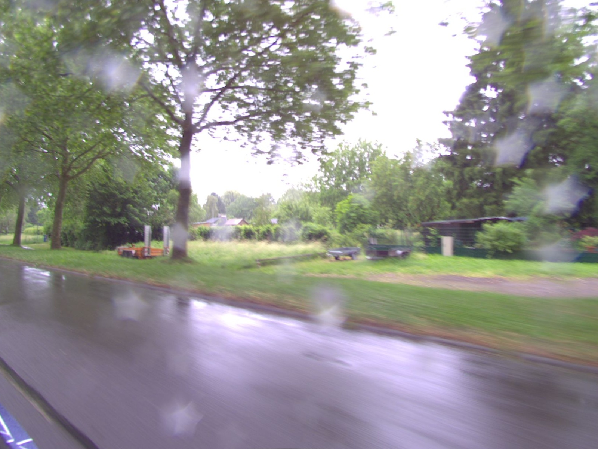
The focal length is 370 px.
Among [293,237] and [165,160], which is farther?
[293,237]

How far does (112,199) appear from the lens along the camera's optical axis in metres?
37.6

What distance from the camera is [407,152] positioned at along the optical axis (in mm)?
35103

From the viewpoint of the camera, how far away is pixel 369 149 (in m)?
66.0

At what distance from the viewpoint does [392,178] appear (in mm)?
34750

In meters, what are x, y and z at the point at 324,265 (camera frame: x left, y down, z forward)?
(-1.48, 2.30, 21.79)

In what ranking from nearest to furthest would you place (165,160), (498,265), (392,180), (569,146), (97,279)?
1. (97,279)
2. (498,265)
3. (165,160)
4. (569,146)
5. (392,180)

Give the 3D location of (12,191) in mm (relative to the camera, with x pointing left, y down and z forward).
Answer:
(35001, -3914, 44617)

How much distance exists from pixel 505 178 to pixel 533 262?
15570 mm

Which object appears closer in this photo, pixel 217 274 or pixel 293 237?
pixel 217 274

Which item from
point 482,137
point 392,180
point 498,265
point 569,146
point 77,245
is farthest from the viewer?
point 77,245

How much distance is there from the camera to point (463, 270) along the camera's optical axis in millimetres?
17918

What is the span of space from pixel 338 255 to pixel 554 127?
19523 mm

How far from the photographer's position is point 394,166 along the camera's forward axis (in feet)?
122

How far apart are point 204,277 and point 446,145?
1154 inches

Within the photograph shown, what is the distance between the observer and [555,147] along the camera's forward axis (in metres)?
28.9

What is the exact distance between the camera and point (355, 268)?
64.6 feet

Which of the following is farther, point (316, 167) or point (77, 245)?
point (77, 245)

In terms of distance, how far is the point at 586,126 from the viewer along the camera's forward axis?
101 ft

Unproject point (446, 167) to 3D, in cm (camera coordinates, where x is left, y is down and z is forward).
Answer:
(-1321, -497, 3363)

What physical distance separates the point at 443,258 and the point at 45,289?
20.5 m

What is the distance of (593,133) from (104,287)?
1356 inches

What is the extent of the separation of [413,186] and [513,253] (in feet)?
50.7
